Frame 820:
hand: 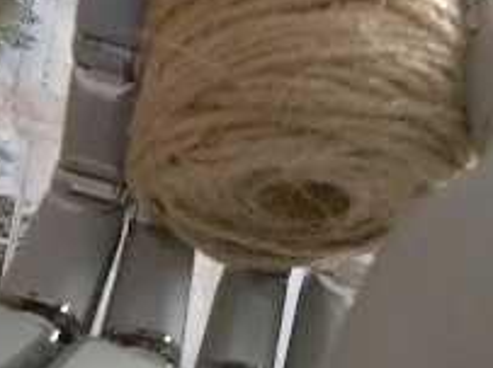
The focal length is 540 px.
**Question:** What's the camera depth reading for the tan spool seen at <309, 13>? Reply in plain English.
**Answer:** Depth: 8.8 centimeters.

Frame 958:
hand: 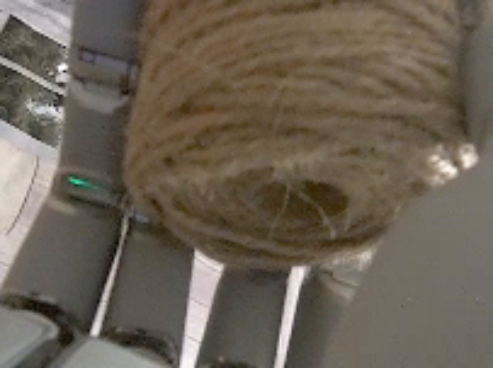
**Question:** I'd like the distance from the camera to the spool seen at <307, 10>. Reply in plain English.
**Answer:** It's about 9.0 centimeters away.

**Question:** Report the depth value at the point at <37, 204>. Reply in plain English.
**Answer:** It's roughly 66.2 centimeters from the lens.

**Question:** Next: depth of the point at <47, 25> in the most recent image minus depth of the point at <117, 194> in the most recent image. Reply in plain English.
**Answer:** The point at <47, 25> in the most recent image is farther by 70.2 centimeters.

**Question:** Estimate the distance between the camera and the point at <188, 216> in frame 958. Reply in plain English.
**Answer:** Roughly 10.4 centimeters from the viewpoint.

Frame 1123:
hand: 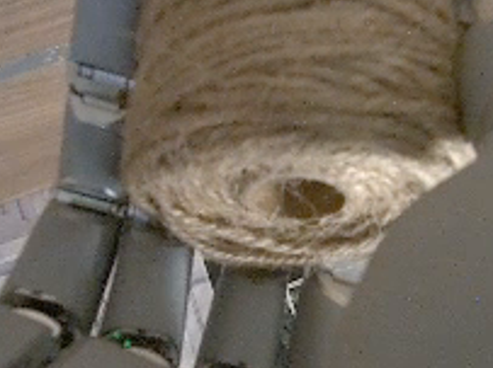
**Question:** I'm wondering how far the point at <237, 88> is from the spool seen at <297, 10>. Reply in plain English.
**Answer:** My estimate is 1.5 centimeters.

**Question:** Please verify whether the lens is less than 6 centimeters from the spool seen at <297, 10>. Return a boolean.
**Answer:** false

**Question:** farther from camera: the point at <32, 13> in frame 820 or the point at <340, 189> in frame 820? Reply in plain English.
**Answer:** Looks like the point at <32, 13> in frame 820.

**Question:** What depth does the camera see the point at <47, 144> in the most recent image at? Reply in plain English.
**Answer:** It's 48.4 centimeters away.

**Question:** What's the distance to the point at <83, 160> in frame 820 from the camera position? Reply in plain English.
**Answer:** 10.9 centimeters, roughly.

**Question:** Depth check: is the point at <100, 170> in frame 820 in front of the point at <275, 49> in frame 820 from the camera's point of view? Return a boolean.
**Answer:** false

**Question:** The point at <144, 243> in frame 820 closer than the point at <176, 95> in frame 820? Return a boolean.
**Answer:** false

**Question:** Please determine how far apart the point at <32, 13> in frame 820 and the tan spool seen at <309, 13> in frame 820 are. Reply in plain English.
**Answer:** About 43.6 centimeters.

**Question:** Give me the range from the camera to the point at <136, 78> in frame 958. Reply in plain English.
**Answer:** Depth: 10.9 centimeters.

